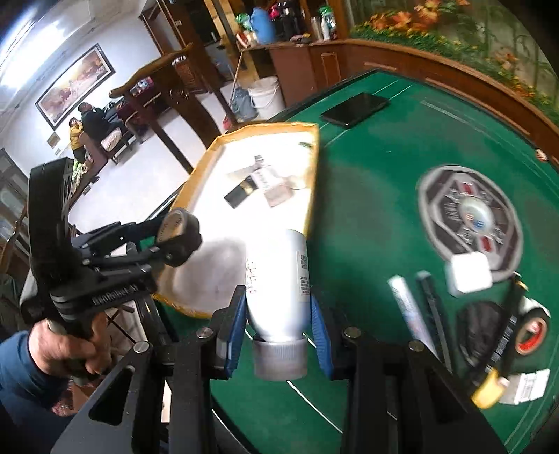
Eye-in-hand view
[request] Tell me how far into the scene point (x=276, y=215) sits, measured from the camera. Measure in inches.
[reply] Looking through the camera, point (x=276, y=215) is about 10.8in away.
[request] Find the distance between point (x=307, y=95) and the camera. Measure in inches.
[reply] Measured from the camera, point (x=307, y=95) is 54.3in away.
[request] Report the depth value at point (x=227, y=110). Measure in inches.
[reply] The camera is separated from point (x=227, y=110) by 34.9in.
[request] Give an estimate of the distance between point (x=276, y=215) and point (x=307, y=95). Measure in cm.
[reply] Taking depth into account, point (x=276, y=215) and point (x=307, y=95) are 153.3cm apart.
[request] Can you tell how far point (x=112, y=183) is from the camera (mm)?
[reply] In this image, the depth of point (x=112, y=183) is roughly 2381mm.
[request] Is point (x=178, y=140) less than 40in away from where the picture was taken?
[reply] no
